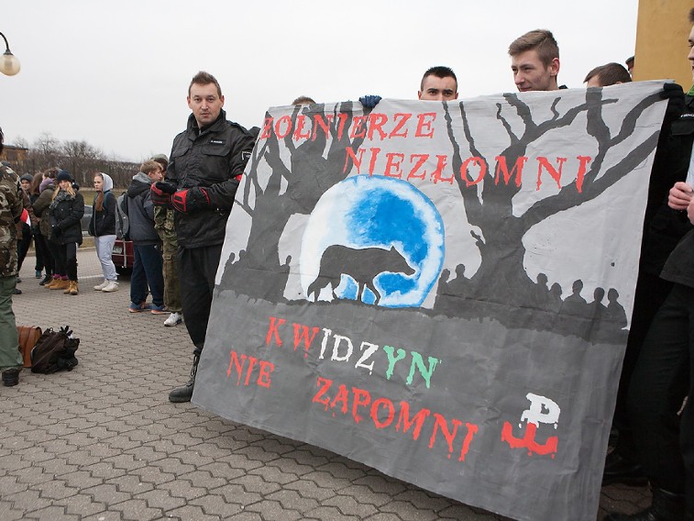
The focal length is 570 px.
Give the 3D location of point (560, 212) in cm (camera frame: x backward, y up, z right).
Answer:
(-246, 21, 91)

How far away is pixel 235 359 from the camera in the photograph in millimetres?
3268

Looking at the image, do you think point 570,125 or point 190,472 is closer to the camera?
point 570,125

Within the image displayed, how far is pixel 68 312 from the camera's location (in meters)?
7.30

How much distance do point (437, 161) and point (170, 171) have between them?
7.21 feet

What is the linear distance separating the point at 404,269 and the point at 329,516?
47.1 inches

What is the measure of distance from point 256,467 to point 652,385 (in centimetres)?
194

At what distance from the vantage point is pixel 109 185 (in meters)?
8.33

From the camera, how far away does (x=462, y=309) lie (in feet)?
8.61

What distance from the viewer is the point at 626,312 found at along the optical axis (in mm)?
2272

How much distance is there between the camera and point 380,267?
9.59ft

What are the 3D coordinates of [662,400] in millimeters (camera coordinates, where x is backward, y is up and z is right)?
(-2270, -548, 1236)

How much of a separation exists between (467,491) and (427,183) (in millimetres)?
1421

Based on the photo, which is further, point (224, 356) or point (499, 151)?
point (224, 356)

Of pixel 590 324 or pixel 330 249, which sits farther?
pixel 330 249

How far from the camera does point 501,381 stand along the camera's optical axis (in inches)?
96.3

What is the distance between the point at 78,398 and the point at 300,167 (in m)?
2.43

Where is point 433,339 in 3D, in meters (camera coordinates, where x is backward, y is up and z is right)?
(-2.66, -0.37, 0.40)

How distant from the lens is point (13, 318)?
444 cm

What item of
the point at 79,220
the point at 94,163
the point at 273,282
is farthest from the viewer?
the point at 94,163

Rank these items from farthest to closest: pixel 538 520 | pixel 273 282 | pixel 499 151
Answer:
pixel 273 282 > pixel 499 151 > pixel 538 520

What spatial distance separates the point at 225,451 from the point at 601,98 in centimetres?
261

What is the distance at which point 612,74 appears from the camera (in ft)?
11.5
